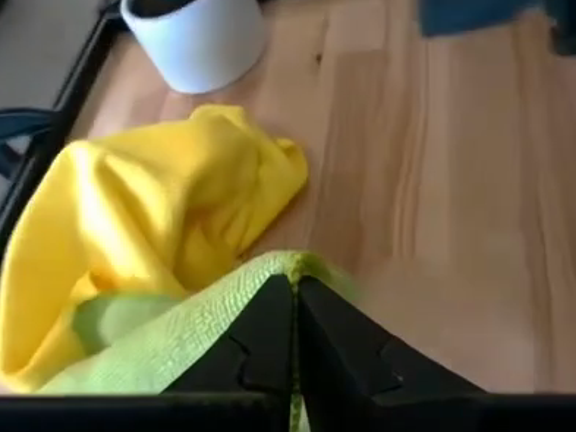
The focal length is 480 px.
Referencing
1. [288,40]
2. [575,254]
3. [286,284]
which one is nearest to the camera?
[286,284]

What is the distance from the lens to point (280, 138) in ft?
1.092

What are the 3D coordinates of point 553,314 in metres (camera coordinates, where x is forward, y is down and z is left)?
(0.223, 0.045, -0.120)

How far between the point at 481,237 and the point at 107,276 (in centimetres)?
20.7

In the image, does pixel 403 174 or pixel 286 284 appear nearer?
pixel 286 284

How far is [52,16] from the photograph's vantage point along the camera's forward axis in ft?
8.154

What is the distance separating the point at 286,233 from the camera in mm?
291

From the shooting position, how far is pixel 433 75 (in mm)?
321

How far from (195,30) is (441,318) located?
0.258 metres

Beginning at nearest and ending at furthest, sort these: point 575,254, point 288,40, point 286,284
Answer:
point 286,284 → point 575,254 → point 288,40

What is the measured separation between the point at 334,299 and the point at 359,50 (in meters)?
0.302

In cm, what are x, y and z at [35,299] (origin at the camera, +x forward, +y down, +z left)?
(27.3, 5.0, 15.1)

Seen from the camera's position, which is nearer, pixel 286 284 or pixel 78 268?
pixel 286 284

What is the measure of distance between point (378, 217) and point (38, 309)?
8.16 inches

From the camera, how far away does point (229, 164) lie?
28.0 cm

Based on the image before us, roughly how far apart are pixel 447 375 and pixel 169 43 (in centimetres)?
34.1

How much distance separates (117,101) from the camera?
0.423 metres

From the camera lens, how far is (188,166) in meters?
0.263

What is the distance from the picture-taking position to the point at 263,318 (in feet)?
0.265

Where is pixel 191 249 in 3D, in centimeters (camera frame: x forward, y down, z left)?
(26.8, 1.9, 5.5)

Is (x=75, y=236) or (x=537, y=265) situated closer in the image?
(x=537, y=265)

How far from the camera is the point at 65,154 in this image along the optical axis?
0.292 m

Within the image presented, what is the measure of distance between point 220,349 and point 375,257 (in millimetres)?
205
